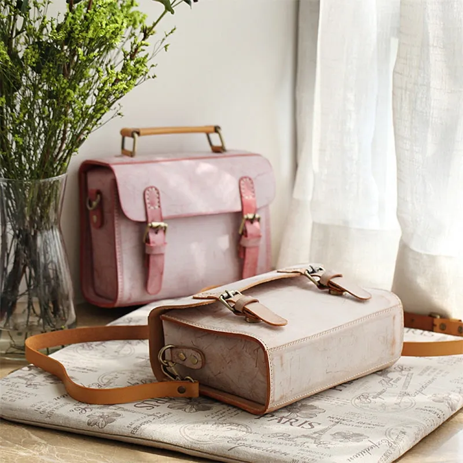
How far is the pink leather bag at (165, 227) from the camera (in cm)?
229.4
